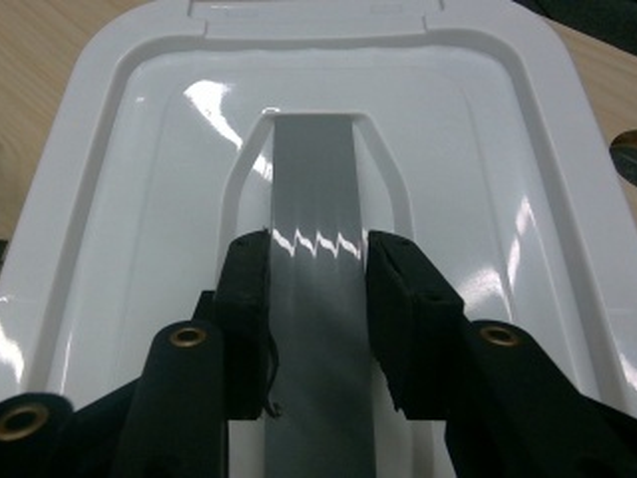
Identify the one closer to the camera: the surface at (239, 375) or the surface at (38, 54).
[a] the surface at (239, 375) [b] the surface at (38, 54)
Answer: a
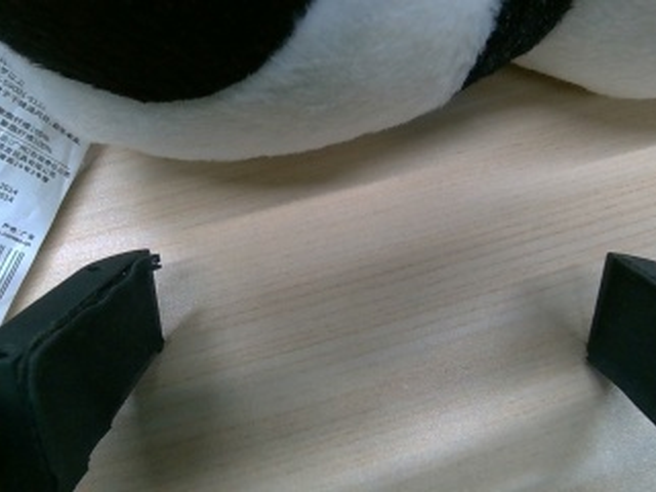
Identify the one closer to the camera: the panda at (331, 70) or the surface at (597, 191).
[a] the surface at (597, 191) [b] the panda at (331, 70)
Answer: b
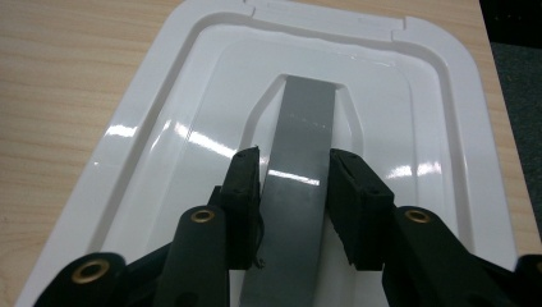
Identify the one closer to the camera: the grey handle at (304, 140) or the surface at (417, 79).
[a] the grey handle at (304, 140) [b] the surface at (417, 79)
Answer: a
